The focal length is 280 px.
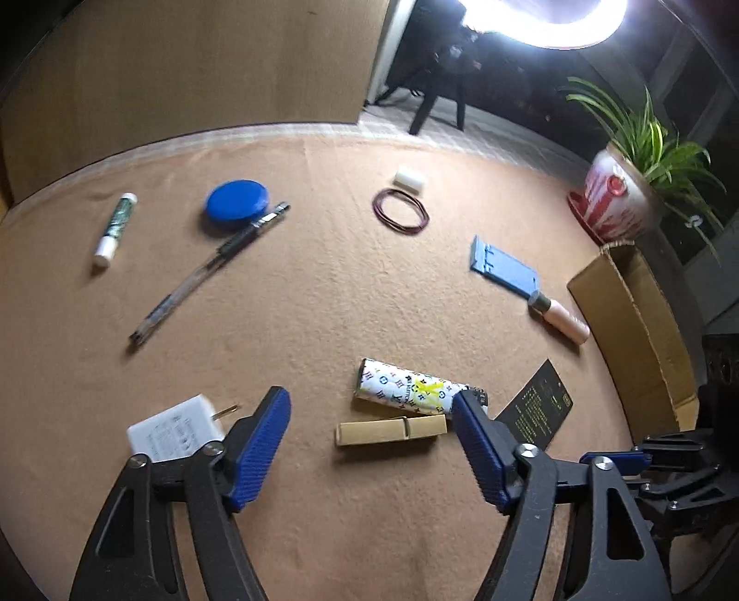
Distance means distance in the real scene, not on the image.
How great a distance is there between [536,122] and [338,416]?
30.90 inches

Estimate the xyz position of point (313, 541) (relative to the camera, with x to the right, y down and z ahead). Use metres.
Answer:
(-0.029, 0.114, 0.108)

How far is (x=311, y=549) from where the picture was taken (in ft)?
0.346

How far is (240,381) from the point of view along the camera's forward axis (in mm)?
139

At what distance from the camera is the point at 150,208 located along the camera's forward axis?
6.84 inches

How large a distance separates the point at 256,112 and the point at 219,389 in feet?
1.017

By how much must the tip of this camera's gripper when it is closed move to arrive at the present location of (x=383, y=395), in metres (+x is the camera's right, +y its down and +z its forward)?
(0.007, 0.007, 0.015)

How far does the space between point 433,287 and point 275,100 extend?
286 mm

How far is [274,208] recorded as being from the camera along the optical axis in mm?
192

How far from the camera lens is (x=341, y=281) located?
0.609ft

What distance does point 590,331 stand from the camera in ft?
0.777

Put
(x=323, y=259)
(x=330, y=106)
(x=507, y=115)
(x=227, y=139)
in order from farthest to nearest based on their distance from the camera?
(x=507, y=115), (x=330, y=106), (x=227, y=139), (x=323, y=259)

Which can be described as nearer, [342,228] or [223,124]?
[342,228]

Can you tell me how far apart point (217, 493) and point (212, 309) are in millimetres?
125

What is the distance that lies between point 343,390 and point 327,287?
67 mm

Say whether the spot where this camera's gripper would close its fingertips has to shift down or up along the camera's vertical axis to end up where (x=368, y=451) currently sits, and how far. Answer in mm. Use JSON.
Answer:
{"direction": "down", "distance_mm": 38}

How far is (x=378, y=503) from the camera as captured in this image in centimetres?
12.6

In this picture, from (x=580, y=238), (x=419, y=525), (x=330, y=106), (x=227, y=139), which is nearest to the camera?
(x=419, y=525)

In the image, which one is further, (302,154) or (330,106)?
(330,106)

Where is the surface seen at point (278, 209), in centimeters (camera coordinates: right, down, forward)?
(-6.8, -7.8, 19.3)

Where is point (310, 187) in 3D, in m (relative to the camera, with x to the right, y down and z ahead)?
(-0.052, -0.110, 0.224)

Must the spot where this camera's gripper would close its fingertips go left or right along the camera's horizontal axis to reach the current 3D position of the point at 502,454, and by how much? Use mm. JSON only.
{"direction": "right", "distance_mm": 39}

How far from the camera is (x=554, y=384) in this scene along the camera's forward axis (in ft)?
0.623

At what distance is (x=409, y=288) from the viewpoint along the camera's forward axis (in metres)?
0.197

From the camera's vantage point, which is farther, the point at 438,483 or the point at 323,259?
the point at 323,259

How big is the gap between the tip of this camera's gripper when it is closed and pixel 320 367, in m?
0.037

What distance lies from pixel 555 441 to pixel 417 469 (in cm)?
11.9
